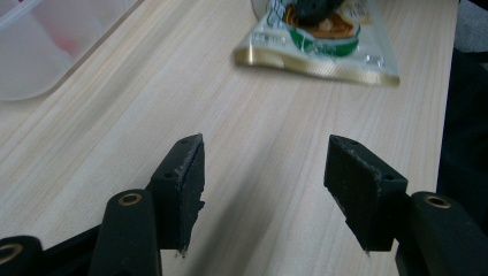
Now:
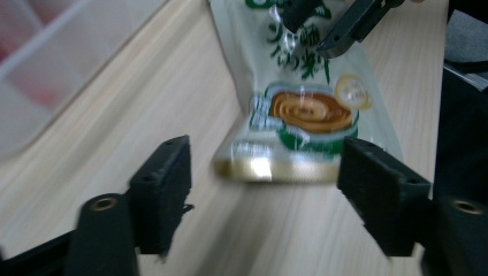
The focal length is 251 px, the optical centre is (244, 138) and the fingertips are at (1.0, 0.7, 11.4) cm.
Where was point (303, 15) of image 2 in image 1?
out of view
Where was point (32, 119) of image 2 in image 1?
[56, 63]
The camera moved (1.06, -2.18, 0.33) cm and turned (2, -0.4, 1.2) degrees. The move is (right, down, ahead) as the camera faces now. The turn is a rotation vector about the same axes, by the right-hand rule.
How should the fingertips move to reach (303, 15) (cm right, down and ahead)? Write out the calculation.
Same point in image 1: out of view, so can't triangulate
Depth by eye ≈ 15.3 cm
Right of the camera = (x - centre x) × depth / focal length = (303 - 244) × 15.3 / 251 = 3.6 cm
Down from the camera = (y - centre y) × depth / focal length = (15 - 138) × 15.3 / 251 = -7.5 cm
From the fingertips = (right, down, depth) - fingertips = (3.6, -7.5, 15.3) - (1.0, 0.7, 11.4) = (2.6, -8.2, 3.9) cm
If I closed now, would that point be between the fingertips? no
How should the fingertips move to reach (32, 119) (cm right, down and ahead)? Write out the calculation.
Same point in image 1: (56, 63)
Lens distortion: small
Corrected for the turn = (56, 63) rotated by (-2, 0.4, -1.2) degrees = (59, 77)
Shift in y = 77 - 119 = -42 px
Pixels from centre = 77 - 138 = -61 px
Depth = (focal length × move down - pixels from centre × move ahead) / shift = (251 × (-2.18) - (-61) × 0.33) / (-42) = (-547.18 - (-20.13)) / (-42) = -527.05 / (-42) = 12.5 cm
Right of the camera ≈ -10.7 cm
Down from the camera ≈ -1.0 cm
From the fingertips = (right, down, depth) - fingertips = (-10.7, -1.0, 12.5) - (1.0, 0.7, 11.4) = (-11.7, -1.7, 1.1) cm
If I closed now, would that point be between the fingertips? no
